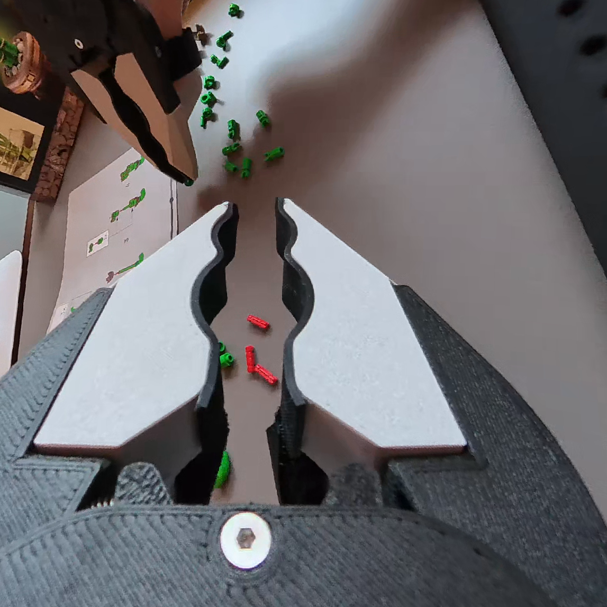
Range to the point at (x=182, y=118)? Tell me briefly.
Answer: The depth of the point at (x=182, y=118) is 10.1 inches.
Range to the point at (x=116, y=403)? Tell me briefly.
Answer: The depth of the point at (x=116, y=403) is 2.8 inches.
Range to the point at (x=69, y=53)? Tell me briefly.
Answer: The depth of the point at (x=69, y=53) is 8.9 inches.
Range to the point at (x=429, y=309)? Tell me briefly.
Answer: The depth of the point at (x=429, y=309) is 3.7 inches.
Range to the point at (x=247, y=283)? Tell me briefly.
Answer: The depth of the point at (x=247, y=283) is 10.7 inches.
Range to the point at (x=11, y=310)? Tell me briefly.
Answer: The depth of the point at (x=11, y=310) is 18.1 inches.
